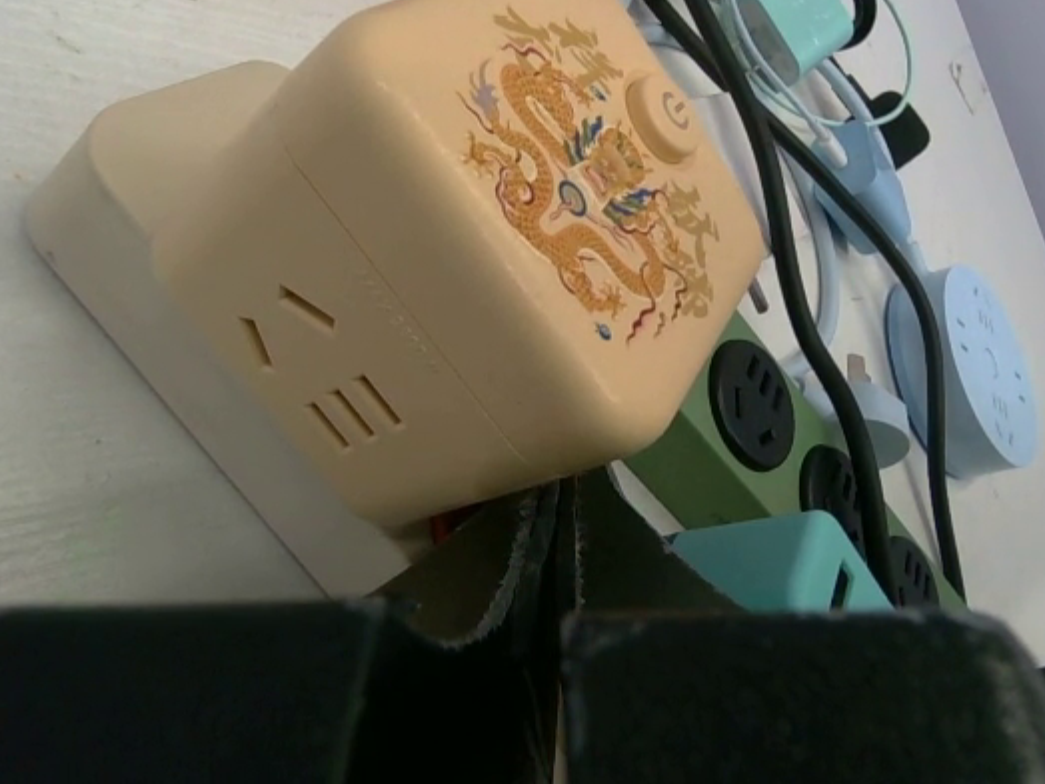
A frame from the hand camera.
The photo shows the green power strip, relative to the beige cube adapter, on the right.
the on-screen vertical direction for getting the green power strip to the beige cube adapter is up
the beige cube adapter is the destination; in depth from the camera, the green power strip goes closer
